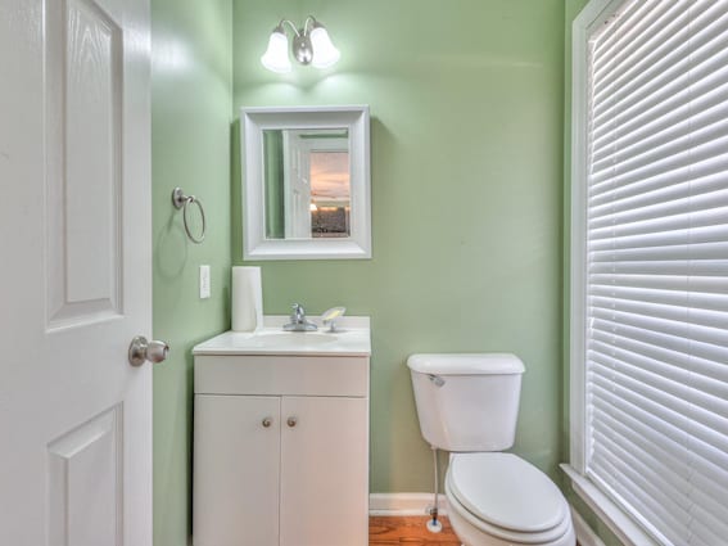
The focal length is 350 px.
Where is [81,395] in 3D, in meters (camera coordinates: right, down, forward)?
(-0.47, 0.20, 0.57)

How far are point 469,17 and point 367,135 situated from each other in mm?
690

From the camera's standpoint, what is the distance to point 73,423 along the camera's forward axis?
1.82 feet

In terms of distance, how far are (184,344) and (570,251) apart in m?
1.52

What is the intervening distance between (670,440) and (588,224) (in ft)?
2.49

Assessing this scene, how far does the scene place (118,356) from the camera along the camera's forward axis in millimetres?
666

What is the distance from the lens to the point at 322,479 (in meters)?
1.16

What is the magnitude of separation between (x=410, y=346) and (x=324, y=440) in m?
0.56

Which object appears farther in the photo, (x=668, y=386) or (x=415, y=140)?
(x=415, y=140)

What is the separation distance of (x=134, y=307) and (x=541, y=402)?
1586 mm

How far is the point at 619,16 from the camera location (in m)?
1.20

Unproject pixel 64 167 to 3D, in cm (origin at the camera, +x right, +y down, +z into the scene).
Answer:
(-48, -17, 55)

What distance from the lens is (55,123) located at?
0.53m

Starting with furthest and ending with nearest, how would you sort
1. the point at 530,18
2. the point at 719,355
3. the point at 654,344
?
the point at 530,18
the point at 654,344
the point at 719,355

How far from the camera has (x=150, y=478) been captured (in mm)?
784

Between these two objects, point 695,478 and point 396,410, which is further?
point 396,410

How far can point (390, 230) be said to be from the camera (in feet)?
5.09

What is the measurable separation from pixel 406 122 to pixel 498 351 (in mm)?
1089

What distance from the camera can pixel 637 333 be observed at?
1.10m

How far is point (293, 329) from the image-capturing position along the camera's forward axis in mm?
1489

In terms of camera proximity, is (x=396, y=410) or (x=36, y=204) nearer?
(x=36, y=204)

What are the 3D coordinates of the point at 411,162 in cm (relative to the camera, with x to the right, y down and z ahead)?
(21, -49, 155)

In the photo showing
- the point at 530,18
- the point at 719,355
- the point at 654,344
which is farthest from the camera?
the point at 530,18
